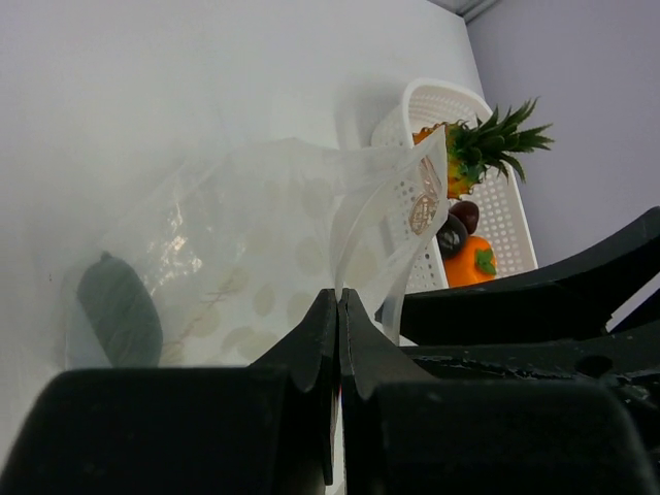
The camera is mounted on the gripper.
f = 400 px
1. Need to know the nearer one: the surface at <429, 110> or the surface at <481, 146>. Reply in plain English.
That's the surface at <481, 146>.
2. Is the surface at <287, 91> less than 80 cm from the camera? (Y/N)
Y
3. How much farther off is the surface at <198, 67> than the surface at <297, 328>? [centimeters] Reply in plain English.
Around 30.4 cm, I think.
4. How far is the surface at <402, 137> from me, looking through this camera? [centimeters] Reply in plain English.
Maybe 47.2 cm.
